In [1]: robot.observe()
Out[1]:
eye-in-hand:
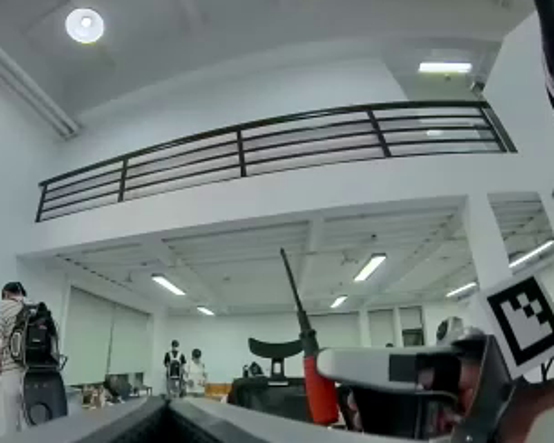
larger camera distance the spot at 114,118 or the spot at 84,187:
The spot at 114,118
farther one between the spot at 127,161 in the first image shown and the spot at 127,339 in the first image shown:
The spot at 127,339 in the first image shown
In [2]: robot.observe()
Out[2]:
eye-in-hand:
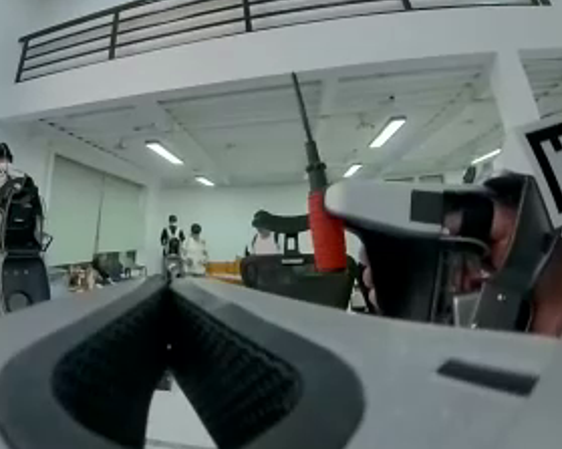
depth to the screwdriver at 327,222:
0.8 ft
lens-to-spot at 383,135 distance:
13.8 ft
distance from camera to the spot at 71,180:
14.6 ft
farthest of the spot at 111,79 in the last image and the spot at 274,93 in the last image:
The spot at 274,93 in the last image
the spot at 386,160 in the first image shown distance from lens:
9.5 ft
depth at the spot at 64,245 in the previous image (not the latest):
8.7 ft
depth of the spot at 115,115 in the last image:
10.8 ft
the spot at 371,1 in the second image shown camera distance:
8.4 ft
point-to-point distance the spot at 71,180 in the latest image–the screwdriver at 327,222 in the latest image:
18.4 ft
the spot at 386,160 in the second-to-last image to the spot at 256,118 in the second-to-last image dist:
5.5 ft
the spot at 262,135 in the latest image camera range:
14.6 ft
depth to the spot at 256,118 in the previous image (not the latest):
12.0 ft
